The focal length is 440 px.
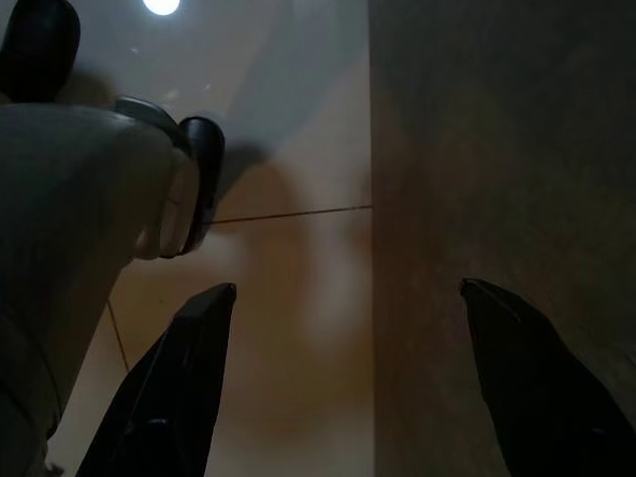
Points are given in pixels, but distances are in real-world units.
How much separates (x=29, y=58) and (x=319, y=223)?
0.418 metres

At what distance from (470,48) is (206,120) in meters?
0.369

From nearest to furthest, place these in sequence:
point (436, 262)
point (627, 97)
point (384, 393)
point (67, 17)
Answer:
point (627, 97) < point (436, 262) < point (67, 17) < point (384, 393)

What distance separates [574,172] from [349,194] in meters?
0.443

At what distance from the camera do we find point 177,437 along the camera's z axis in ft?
0.231

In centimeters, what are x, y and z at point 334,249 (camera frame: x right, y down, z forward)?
(2.5, 1.6, 65.2)

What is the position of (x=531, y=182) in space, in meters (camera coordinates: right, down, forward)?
(0.111, -0.029, 0.224)

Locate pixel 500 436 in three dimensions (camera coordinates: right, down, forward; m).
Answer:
(0.039, 0.042, 0.092)

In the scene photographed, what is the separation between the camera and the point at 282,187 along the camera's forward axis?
61.0 cm

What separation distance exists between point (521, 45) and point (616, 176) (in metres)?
0.093

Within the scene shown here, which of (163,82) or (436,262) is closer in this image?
(436,262)

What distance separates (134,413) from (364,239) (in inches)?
23.20

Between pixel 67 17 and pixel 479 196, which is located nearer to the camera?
pixel 479 196

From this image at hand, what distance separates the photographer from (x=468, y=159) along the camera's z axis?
0.295 metres

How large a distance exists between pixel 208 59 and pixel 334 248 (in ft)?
1.025

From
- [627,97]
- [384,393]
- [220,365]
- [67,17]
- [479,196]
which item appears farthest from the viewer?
[384,393]

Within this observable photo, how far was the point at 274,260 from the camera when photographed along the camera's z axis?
2.124ft

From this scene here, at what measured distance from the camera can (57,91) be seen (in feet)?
1.778

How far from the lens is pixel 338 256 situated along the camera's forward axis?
657 millimetres

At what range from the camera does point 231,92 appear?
564 millimetres

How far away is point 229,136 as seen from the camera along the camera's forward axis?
1.911 ft

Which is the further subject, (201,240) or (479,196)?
(201,240)

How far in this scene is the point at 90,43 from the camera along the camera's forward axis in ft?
1.728
